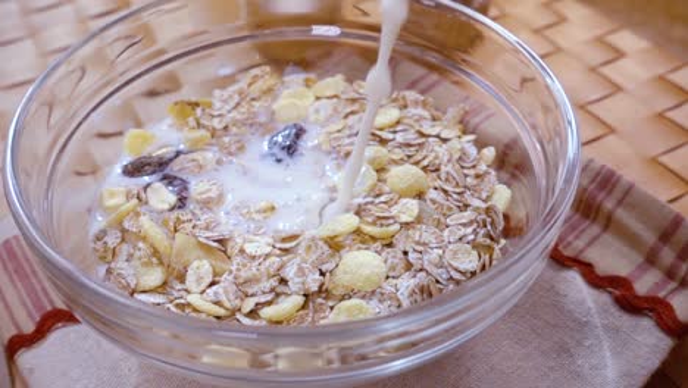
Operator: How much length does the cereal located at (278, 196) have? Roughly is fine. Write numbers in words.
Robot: eleven centimetres
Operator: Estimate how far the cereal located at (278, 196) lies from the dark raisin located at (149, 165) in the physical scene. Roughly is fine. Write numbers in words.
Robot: four centimetres
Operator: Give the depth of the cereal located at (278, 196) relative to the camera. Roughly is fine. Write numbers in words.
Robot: thirty-three centimetres
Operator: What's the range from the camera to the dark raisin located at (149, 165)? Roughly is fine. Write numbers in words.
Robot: thirty-four centimetres
